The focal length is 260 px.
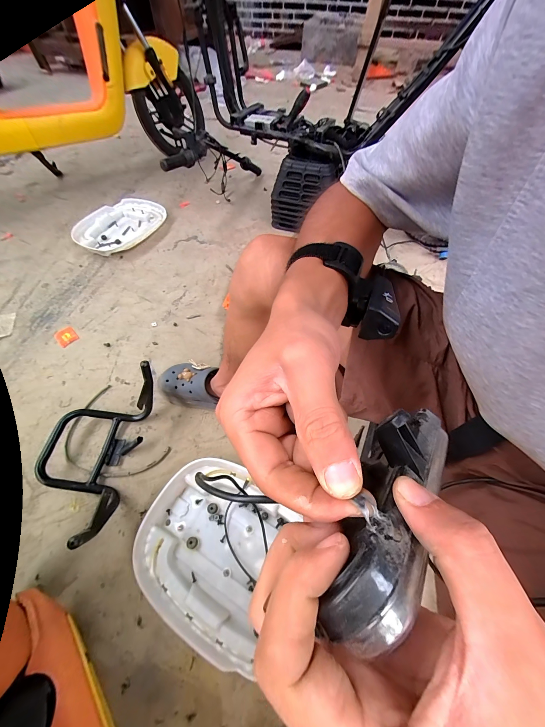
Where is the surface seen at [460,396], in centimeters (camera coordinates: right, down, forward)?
(22.5, 4.0, 30.9)

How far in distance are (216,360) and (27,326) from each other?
60.9cm

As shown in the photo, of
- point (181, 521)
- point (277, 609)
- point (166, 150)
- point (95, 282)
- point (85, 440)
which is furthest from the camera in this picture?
point (166, 150)

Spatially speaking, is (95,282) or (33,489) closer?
(33,489)

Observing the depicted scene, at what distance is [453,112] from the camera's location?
18.1cm

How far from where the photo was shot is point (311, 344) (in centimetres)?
11.7

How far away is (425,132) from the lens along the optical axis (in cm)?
19.7

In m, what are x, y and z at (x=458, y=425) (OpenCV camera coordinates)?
(0.224, 0.075, 0.310)

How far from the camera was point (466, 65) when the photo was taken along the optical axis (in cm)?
17.4

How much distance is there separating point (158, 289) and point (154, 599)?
31.92 inches

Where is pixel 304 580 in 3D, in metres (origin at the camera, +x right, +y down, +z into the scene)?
(0.011, 0.075, 0.089)

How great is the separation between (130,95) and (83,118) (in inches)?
10.19

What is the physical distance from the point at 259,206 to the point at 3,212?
108.0 cm

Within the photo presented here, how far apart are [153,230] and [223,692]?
127.5 cm

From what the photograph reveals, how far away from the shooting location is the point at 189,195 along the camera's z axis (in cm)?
119.2

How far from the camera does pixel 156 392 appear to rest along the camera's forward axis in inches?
26.83

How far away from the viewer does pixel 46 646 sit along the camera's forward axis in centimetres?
30.2

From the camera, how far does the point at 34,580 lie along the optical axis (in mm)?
487

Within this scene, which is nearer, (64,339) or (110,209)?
(64,339)

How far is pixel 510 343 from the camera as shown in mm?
198

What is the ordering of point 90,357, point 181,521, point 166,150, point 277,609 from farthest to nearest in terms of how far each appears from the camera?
point 166,150
point 90,357
point 181,521
point 277,609

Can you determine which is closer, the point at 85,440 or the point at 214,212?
the point at 85,440

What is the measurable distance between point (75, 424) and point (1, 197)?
1201mm
